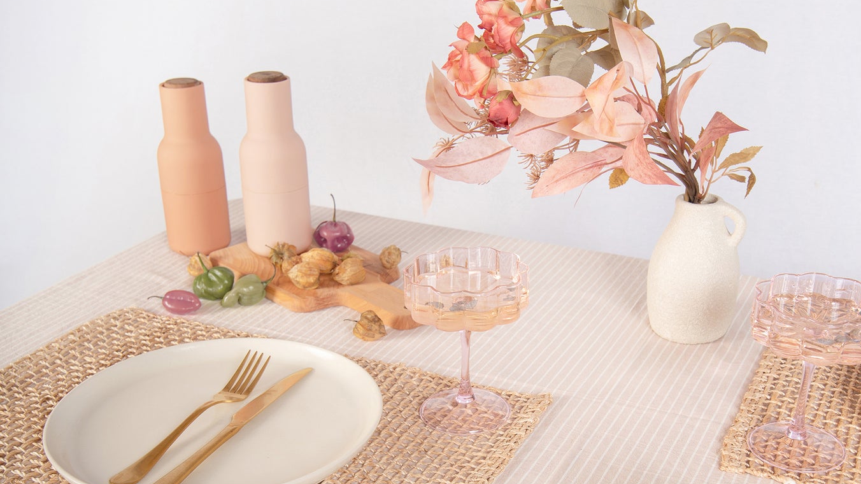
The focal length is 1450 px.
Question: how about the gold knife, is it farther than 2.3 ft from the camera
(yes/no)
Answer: yes

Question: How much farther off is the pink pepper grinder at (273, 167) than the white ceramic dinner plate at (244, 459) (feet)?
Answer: 1.2 ft

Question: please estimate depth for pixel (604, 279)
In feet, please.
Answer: 5.2 ft

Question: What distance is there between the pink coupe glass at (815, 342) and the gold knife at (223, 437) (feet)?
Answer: 1.6 ft

